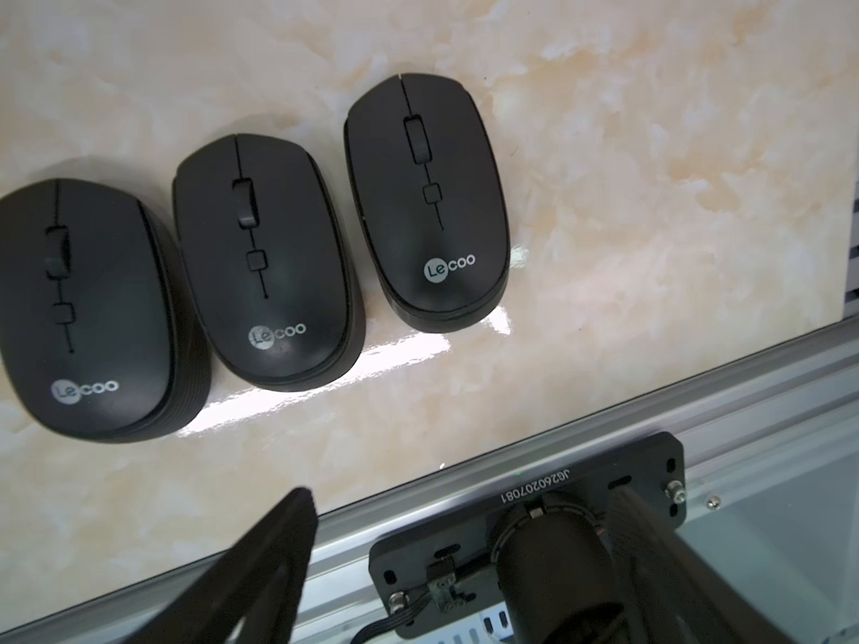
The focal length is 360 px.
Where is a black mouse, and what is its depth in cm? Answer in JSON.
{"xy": [418, 148], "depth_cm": 13.3}
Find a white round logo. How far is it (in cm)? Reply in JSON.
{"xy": [436, 269], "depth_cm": 14.0}
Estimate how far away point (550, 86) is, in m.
0.160
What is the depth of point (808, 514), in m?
0.278
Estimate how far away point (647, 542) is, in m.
0.078
